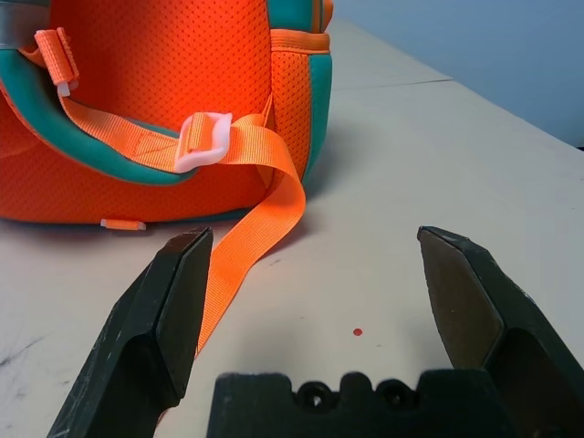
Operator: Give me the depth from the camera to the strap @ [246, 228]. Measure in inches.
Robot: Roughly 8.9 in.
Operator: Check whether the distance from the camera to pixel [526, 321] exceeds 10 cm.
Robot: No
